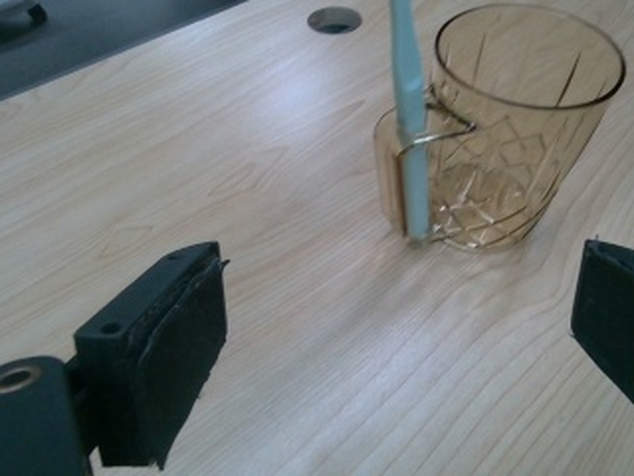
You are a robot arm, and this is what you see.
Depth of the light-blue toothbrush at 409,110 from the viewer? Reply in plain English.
In this image, the depth of the light-blue toothbrush at 409,110 is roughly 16.3 cm.
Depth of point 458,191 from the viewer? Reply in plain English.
In this image, the depth of point 458,191 is roughly 19.9 cm.
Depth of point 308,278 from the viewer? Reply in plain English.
In this image, the depth of point 308,278 is roughly 23.3 cm.
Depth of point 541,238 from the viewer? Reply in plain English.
In this image, the depth of point 541,238 is roughly 23.5 cm.
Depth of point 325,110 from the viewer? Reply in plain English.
In this image, the depth of point 325,110 is roughly 31.4 cm.
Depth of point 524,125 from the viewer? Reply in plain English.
In this image, the depth of point 524,125 is roughly 15.7 cm.
